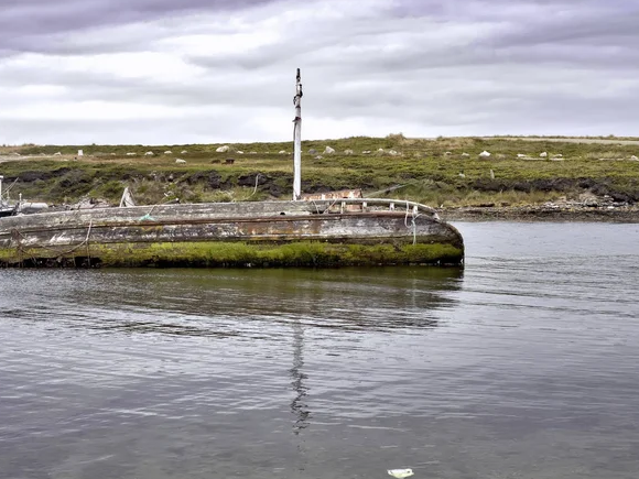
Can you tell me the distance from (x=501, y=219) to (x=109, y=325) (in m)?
45.0

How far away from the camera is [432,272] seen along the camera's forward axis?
25.1 metres

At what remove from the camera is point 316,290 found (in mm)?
21060

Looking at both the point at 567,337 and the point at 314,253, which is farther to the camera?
the point at 314,253

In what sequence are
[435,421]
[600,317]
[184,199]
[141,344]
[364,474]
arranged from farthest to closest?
[184,199], [600,317], [141,344], [435,421], [364,474]

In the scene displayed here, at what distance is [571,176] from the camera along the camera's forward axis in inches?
2721

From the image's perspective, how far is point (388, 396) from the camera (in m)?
10.5

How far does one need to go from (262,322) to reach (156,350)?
3.19 metres

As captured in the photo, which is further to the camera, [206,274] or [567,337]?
[206,274]

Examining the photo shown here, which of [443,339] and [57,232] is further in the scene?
[57,232]

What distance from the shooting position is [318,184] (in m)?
64.7

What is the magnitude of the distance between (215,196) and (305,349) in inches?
1936

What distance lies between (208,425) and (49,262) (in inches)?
819

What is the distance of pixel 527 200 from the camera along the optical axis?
65812 millimetres

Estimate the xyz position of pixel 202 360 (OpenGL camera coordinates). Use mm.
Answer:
(-1840, -1900, -12605)

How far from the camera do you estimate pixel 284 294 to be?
20.3 metres

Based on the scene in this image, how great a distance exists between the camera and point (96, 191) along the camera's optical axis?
6677 centimetres

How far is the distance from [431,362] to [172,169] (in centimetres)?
6238

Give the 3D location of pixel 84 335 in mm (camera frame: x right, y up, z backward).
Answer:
(-4356, -1775, -14897)

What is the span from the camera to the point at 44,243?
2838 centimetres

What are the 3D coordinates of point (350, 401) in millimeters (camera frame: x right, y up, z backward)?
(402, -2072, -10275)

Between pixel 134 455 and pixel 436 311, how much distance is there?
10.2m

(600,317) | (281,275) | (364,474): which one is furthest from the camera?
(281,275)
